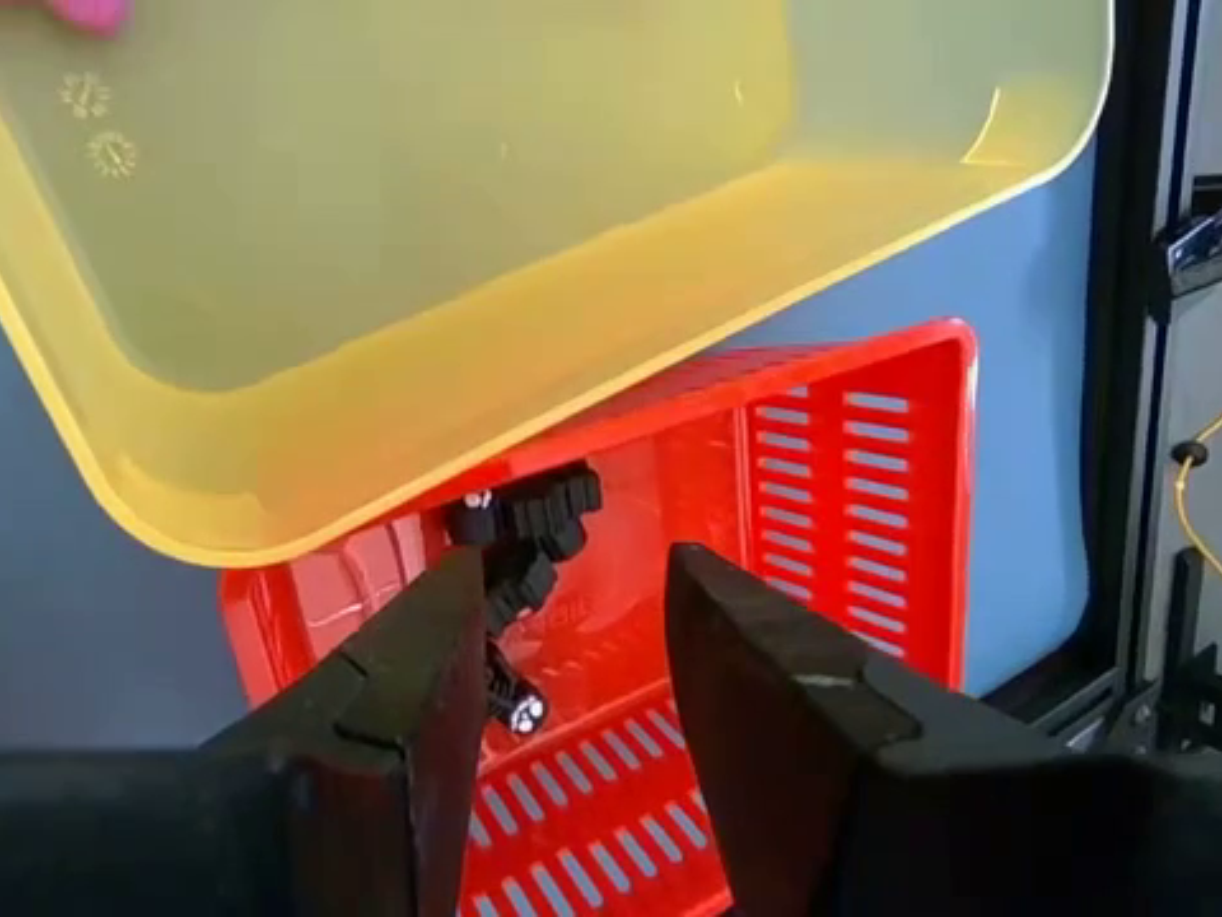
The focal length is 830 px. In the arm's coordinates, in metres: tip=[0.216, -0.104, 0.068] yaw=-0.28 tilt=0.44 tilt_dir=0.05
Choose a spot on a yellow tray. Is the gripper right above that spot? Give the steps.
Yellow tray: at (451, 205)
Where the gripper would land: (401, 470)
Offset right in the image ≈ 0.012 m
Offset up in the image ≈ 0.056 m
Image right, in the arm's axes = (cos(yaw), sin(yaw)) = (cos(-0.28), sin(-0.28)) = (0.961, -0.276)
Image up, in the arm's axes = (-sin(yaw), cos(yaw)) = (0.276, 0.961)
Move = offset right · image right + offset up · image up = 0.012 · (0.961, -0.276) + 0.056 · (0.276, 0.961) = (0.027, 0.051) m
Target = tip + move = (0.216, -0.104) + (0.027, 0.051) = (0.243, -0.053) m
Length of the move = √(0.027² + 0.051²) = 0.058 m
Lined up (within 0.02 m)? 0.058 ≥ 0.02, so no
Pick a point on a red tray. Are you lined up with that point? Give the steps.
Red tray: at (808, 487)
Where the gripper would land: (401, 470)
Offset right in the image ≈ 0.101 m
Offset up in the image ≈ -0.012 m
Image right, in the arm's axes = (cos(yaw), sin(yaw)) = (cos(-0.28), sin(-0.28)) = (0.961, -0.276)
Image up, in the arm's axes = (-sin(yaw), cos(yaw)) = (0.276, 0.961)
Move = offset right · image right + offset up · image up = 0.101 · (0.961, -0.276) + (-0.012) · (0.276, 0.961) = (0.094, -0.039) m
Target = tip + move = (0.216, -0.104) + (0.094, -0.039) = (0.310, -0.143) m
Length of the move = √(0.094² + (-0.039)²) = 0.102 m
Lined up (within 0.02 m)? 0.102 ≥ 0.02, so no
